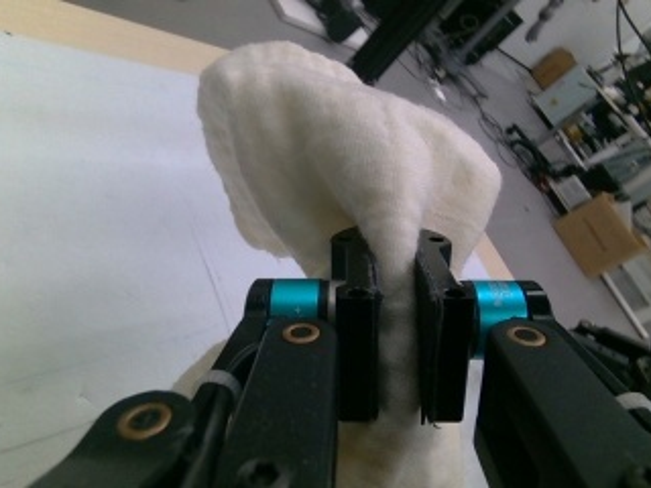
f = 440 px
Prompt: Not the pixel distance, the real one: how far is the spot at (9, 76) from the spot at (517, 367)?
Response: Around 30 cm.

Prompt: Of the spot at (247, 267) and the spot at (300, 179), which is a longer way from the camera?
Response: The spot at (247, 267).

Prompt: Depth check: which is nearer the camera, the spot at (517, 367) or the spot at (379, 112)?
Response: The spot at (517, 367).

Prompt: Check if the spot at (493, 31) is closer to camera than the spot at (9, 76).
Response: No.

Prompt: How far away from the viewer does the spot at (190, 96) sit?
Response: Around 33 cm.

Prompt: Please give distance of the spot at (190, 96) from the spot at (493, 31).
Response: Around 358 cm.

Prompt: Estimate the true distance between the spot at (379, 112) and the spot at (247, 267).
Response: Around 19 cm.

